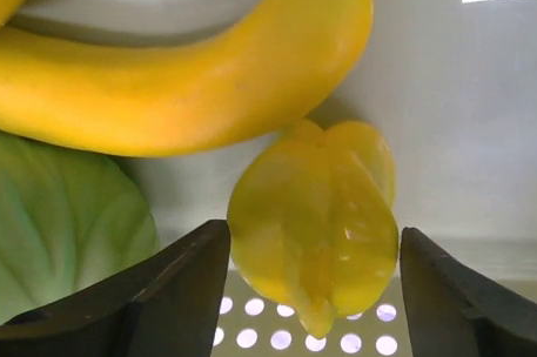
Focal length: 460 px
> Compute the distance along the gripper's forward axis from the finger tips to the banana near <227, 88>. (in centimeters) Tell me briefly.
That'd be 1.8cm.
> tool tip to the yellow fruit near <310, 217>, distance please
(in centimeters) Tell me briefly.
2.1cm away.
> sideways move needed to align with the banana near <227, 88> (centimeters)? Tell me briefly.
Best guess: 2.2cm to the left.
